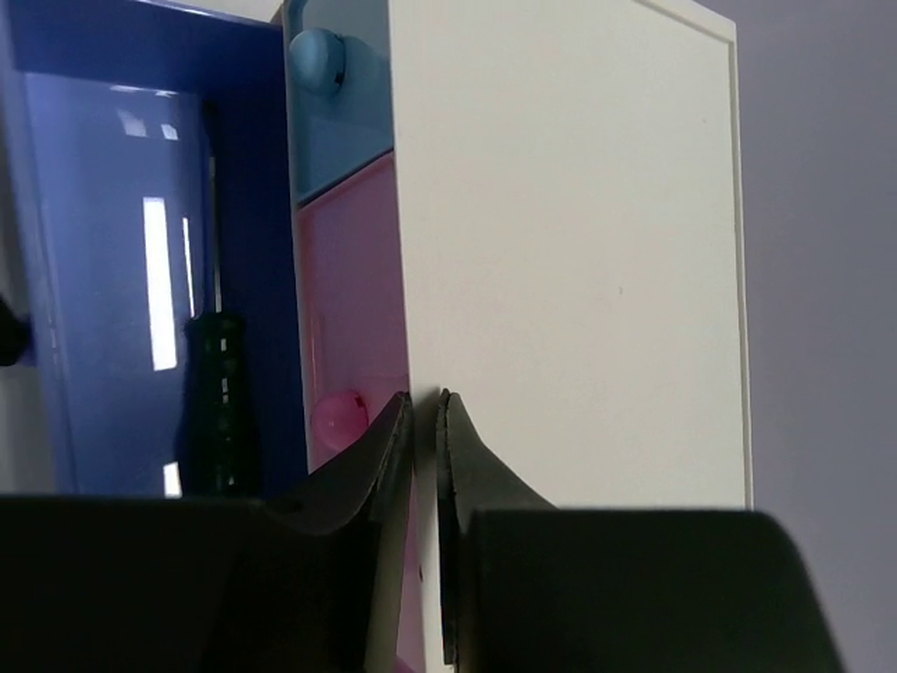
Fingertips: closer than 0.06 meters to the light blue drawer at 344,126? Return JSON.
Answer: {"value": false}
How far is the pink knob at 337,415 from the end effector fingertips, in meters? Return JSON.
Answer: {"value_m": 0.026}
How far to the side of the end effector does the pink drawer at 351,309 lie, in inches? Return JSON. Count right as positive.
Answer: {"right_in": -0.9}
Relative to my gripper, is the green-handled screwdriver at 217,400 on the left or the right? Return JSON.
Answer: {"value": "left"}
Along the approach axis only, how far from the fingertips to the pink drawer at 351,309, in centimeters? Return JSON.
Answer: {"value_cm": 2.6}
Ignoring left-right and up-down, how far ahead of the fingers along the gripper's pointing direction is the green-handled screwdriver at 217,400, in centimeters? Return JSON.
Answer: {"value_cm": 5.2}
